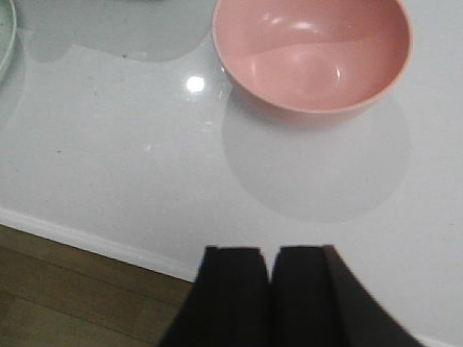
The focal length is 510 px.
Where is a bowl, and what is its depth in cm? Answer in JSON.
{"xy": [313, 33], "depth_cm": 39.8}
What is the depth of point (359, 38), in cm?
39.1
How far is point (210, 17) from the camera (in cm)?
41.8
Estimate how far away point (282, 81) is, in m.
0.378
